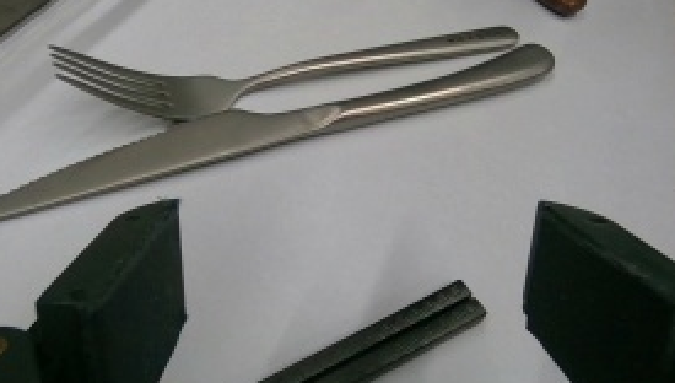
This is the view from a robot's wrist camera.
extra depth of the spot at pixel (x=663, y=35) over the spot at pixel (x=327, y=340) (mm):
121
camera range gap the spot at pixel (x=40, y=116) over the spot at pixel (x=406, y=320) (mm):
30
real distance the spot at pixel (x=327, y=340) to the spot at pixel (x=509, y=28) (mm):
170
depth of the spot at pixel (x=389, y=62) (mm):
221
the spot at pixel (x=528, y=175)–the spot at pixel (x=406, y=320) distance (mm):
80
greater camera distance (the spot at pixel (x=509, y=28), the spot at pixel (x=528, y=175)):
spot at pixel (x=509, y=28)
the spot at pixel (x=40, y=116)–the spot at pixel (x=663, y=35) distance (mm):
281
